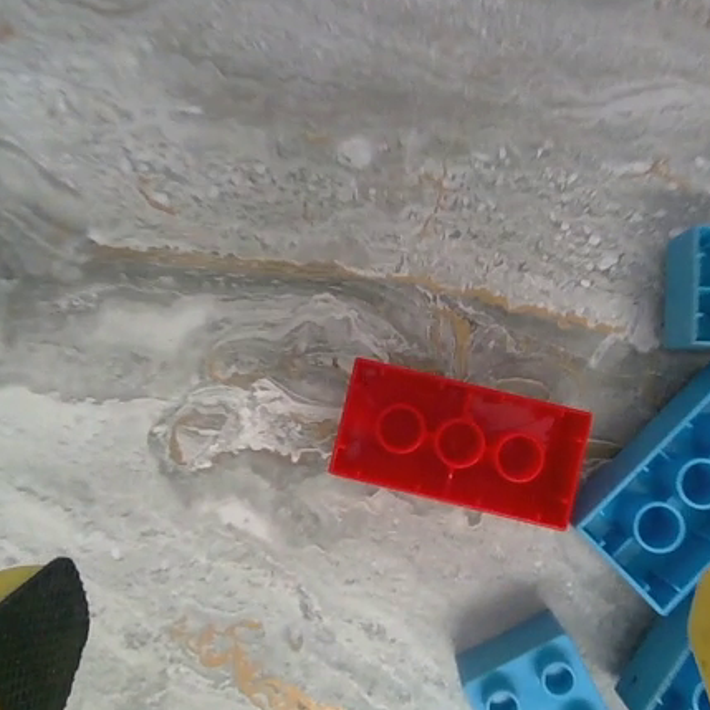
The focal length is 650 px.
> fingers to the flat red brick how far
Approximately 9 cm
